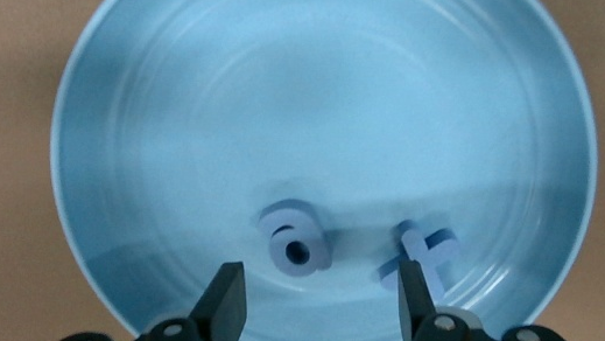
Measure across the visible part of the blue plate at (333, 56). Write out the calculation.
Real size ≈ 19.0 cm
Edges: (78, 260), (559, 32)
Size in pixels = √((559 − 78)² + (260 − 32)²) = 532 px
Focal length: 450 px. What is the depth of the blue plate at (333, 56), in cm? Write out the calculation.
Depth = focal length × real size / size in pixels = 450 × 19.0 / 532 = 16.1 cm
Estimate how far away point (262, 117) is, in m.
0.177
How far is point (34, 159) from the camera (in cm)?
18.7
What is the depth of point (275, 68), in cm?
17.2
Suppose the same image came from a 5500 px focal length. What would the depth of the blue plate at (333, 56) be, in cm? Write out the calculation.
Depth = focal length × real size / size in pixels = 5500 × 19.0 / 532 = 196.4 cm
